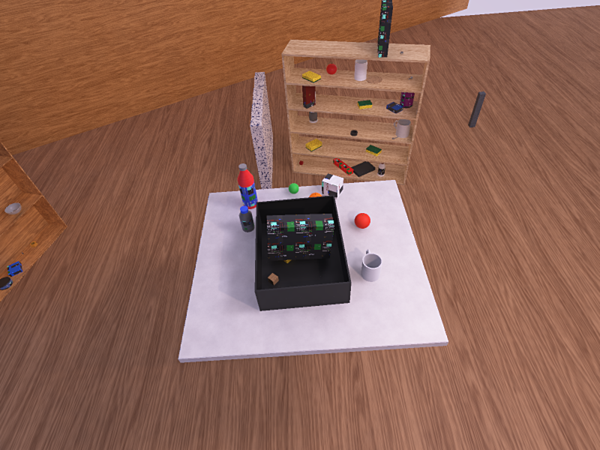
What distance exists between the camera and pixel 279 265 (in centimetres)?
134.0

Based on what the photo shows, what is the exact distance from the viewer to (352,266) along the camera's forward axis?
132.0 cm

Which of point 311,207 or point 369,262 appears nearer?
point 369,262

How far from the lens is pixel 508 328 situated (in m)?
2.00

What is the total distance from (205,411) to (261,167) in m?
1.59

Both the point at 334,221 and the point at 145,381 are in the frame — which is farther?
the point at 145,381

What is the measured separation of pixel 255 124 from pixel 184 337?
5.270 ft

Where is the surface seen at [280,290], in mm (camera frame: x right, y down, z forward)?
(-62, 203, 1137)

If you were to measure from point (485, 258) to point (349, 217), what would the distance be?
1.31 metres

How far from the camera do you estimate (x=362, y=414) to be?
5.761ft

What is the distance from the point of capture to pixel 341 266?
1319 mm

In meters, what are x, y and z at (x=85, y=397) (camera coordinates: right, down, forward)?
(-1.099, 0.887, 1.884)

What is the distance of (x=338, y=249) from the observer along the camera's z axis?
1.37 meters

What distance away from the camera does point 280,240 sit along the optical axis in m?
1.24

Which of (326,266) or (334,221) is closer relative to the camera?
(326,266)

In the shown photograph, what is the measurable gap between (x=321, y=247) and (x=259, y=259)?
222 mm

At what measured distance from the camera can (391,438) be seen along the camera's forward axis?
5.515ft
